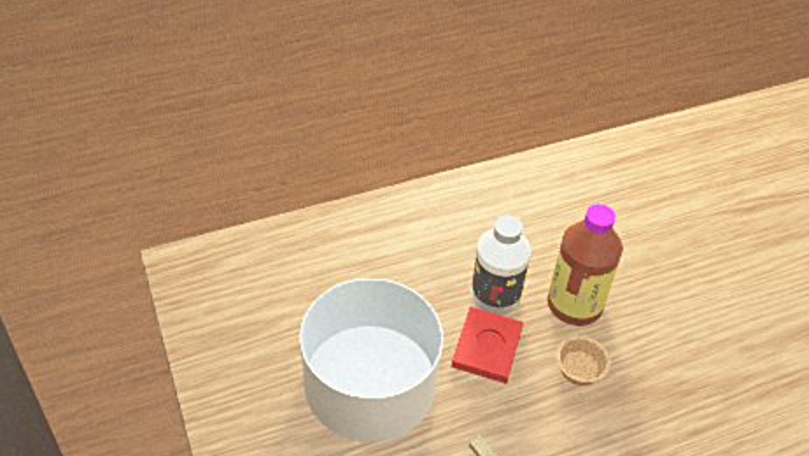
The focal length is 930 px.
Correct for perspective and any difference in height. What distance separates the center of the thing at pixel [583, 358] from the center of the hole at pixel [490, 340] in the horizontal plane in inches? 3.9
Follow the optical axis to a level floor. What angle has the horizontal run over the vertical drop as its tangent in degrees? 41
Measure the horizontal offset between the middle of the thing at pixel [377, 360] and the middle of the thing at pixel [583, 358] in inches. 9.0
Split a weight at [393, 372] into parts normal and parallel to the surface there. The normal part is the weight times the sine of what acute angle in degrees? 90
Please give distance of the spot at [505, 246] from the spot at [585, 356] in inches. 6.0
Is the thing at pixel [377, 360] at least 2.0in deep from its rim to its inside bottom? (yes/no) Yes
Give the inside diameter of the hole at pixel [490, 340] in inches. 1.2
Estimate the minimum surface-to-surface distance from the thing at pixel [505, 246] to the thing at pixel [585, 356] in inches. 2.7
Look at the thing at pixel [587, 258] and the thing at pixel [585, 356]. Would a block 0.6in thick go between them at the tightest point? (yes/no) Yes
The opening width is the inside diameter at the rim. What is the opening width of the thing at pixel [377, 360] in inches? 5.5
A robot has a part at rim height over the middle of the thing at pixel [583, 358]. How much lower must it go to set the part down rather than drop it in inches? 0.6
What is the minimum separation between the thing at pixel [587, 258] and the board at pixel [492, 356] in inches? 1.7
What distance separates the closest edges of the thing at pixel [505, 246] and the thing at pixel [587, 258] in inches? 1.2
